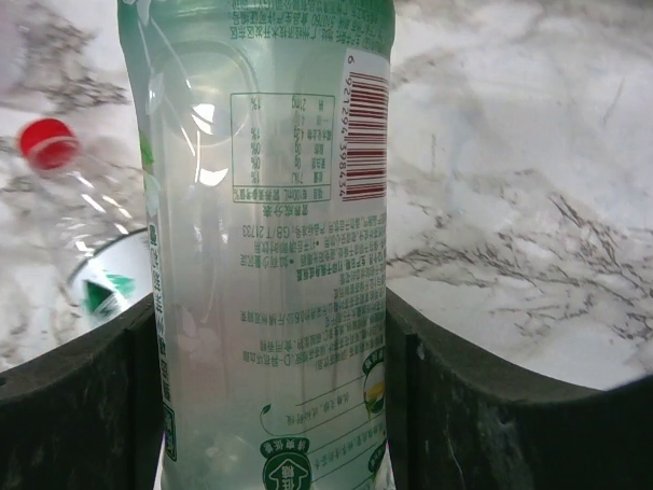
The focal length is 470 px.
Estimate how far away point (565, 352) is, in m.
0.220
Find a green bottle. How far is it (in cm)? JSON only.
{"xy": [258, 47], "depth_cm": 8.5}
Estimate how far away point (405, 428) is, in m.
0.101
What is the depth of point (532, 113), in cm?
22.6
